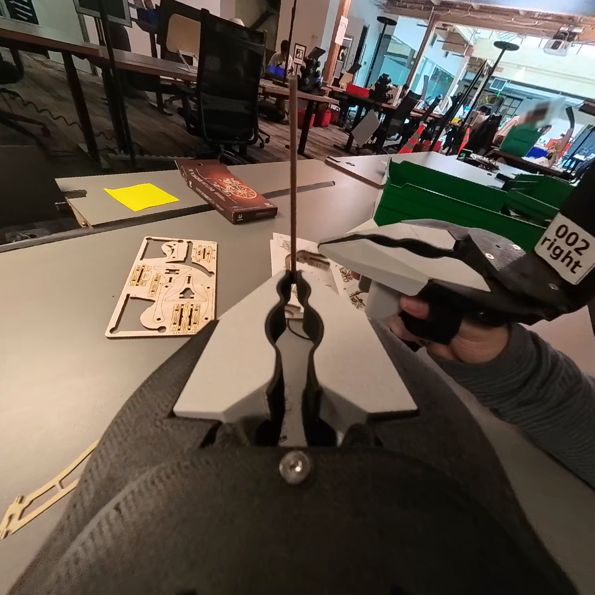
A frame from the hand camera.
Along the camera's viewing axis, how much farther is point (x=37, y=122) than point (x=479, y=545) in metres?
=> Close to 1.975 m.
Along the camera's viewing axis, how much farther is point (x=556, y=22) than point (x=365, y=261) in metres?
=> Close to 4.002 m.
Along the camera's viewing axis, how much farther is point (x=475, y=382) than point (x=96, y=389) in metres?
=> Close to 0.032 m.
How far away from the viewer does point (x=579, y=256) sit in metres?
=> It's 0.152 m away.
